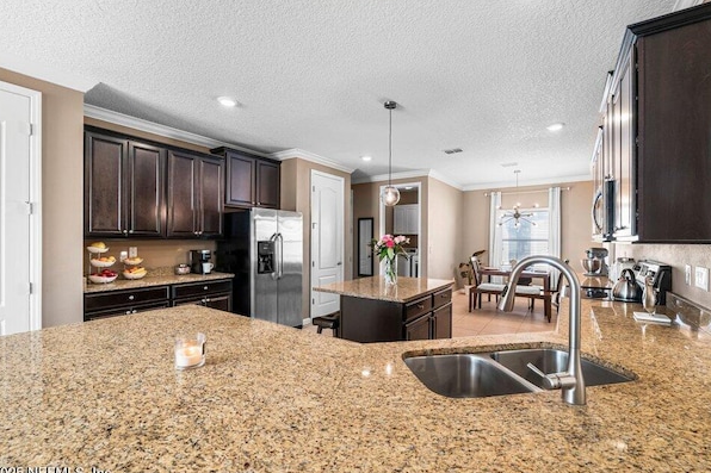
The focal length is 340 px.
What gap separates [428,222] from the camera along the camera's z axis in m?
6.41

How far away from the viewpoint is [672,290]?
201cm

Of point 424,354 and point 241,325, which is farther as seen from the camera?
point 241,325

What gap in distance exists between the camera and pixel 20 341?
133 cm

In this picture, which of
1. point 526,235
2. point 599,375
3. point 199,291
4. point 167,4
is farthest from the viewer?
point 526,235

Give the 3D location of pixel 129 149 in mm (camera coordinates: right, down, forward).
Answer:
(-2238, -862, 3411)

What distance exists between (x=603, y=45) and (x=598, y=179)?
1439 millimetres

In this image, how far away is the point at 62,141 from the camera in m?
2.70

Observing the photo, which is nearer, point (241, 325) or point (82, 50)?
point (241, 325)

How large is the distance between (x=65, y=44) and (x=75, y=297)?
6.05ft

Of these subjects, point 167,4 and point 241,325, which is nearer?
point 241,325

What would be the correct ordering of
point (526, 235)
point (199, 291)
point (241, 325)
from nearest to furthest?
point (241, 325)
point (199, 291)
point (526, 235)

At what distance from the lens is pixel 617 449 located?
2.13 feet

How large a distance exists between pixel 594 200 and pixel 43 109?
460 cm

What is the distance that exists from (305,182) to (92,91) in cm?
268

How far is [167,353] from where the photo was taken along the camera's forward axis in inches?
47.6

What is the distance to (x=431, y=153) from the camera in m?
5.12

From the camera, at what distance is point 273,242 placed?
14.3 feet

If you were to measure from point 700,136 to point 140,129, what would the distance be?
4.57 metres

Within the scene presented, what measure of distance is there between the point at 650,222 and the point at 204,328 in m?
2.03

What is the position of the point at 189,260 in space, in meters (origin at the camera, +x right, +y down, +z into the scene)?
(-2.09, 0.30, 4.30)

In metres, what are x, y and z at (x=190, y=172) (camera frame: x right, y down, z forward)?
(-1.89, -0.74, 3.93)

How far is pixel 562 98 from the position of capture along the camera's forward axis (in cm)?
311
